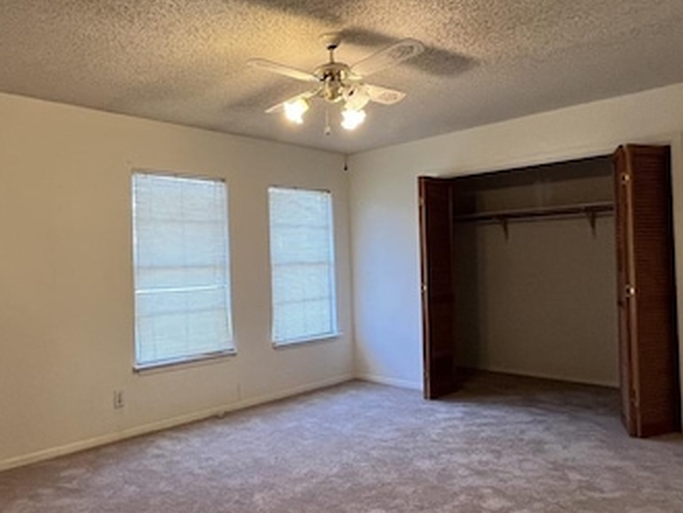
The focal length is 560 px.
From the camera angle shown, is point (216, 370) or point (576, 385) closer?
point (216, 370)

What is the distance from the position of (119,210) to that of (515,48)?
9.53 ft

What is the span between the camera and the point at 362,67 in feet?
9.61

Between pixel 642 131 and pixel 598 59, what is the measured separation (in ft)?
3.72

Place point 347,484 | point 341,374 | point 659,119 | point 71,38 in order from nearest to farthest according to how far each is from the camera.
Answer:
point 71,38 → point 347,484 → point 659,119 → point 341,374

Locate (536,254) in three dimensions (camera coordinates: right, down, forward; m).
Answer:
(2.09, -0.03, 6.76)

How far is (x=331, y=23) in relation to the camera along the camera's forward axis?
2841 millimetres

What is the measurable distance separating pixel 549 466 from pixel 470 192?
4012 millimetres

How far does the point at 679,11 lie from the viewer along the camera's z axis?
3157 millimetres

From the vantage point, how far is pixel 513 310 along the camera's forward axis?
692 cm

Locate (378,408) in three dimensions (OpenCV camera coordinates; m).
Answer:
(0.28, 1.34, 5.10)

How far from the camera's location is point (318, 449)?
395 centimetres

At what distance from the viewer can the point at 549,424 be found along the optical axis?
15.6ft

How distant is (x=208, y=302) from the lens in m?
4.76

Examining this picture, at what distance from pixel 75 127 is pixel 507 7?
2911 millimetres

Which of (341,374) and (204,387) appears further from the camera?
(341,374)

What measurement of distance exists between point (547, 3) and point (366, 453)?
9.42 ft

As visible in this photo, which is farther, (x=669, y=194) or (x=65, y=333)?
(x=669, y=194)

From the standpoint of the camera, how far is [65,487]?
3114 millimetres

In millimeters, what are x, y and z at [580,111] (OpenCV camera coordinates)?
(1865, -1186, 4961)

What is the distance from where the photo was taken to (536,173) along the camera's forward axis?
6.74 m

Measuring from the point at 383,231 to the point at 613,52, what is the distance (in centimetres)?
285

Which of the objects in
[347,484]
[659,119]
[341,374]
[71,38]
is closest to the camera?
[71,38]
